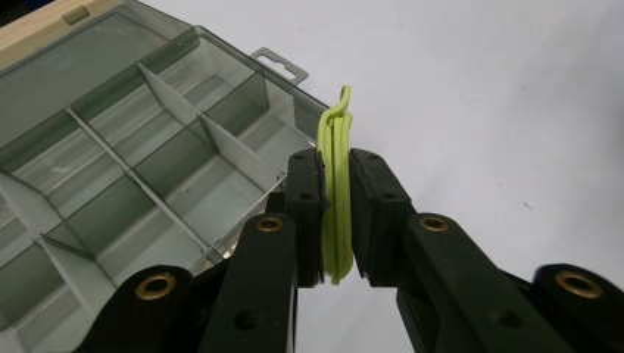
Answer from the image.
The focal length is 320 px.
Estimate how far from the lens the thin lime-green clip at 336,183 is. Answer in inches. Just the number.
3.8
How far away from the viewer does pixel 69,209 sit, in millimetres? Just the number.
195
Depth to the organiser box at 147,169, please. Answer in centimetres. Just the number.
16.9
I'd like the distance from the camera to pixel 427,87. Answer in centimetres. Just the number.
23.9
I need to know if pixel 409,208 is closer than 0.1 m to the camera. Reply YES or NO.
YES
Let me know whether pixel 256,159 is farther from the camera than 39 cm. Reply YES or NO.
NO
